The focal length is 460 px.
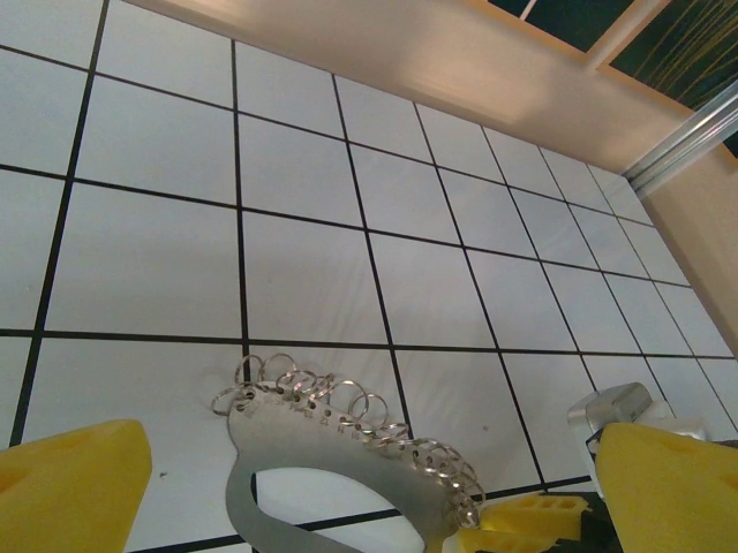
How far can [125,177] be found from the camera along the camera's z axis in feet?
0.932

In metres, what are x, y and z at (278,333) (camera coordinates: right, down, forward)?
(-0.054, 0.033, 0.278)

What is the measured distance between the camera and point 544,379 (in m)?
0.368

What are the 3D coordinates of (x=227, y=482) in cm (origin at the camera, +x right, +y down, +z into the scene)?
(-6.8, 9.9, 22.1)

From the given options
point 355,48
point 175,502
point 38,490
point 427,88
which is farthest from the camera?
point 427,88

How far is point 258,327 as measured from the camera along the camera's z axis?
0.897 ft

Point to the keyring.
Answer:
(347, 455)

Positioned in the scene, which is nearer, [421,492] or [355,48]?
[421,492]

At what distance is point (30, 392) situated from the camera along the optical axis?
203 mm

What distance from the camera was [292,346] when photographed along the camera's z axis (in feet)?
0.910

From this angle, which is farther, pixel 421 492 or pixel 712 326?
pixel 712 326

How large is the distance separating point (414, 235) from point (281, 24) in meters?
0.247

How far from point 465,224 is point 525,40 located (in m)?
0.241

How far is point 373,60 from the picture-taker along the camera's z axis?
19.17 inches

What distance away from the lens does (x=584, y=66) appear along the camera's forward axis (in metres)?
0.549

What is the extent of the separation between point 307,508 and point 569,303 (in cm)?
32.3

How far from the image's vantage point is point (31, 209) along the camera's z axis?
9.70 inches

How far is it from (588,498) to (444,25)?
1.465ft
